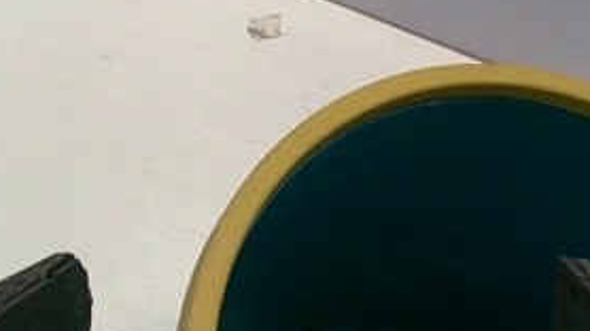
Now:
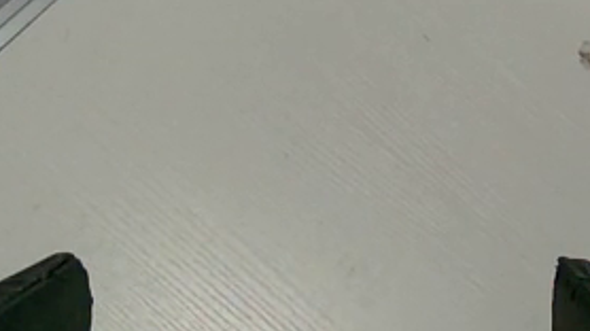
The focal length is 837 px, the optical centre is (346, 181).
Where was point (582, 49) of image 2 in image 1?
[250, 27]
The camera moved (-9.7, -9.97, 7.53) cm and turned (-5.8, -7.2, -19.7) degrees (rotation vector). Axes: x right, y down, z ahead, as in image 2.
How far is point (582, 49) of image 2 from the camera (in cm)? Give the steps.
Match in image 1: (250, 27)
Lens distortion: small
Without the rotation = (250, 27) rotated by (5.8, 7.2, 19.7) degrees = (426, -67)
Parallax in x = 426 − 582 = -156 px
Pixels from centre = 426 − 346 = 80 px
Depth = (focal length × move right − pixels from centre × move ahead) / parallax = (837 × (-9.7) − 80 × 7.53) / (-156) = (-8118.9 − 602.4) / (-156) = -8721.3 / (-156) = 55.9 cm
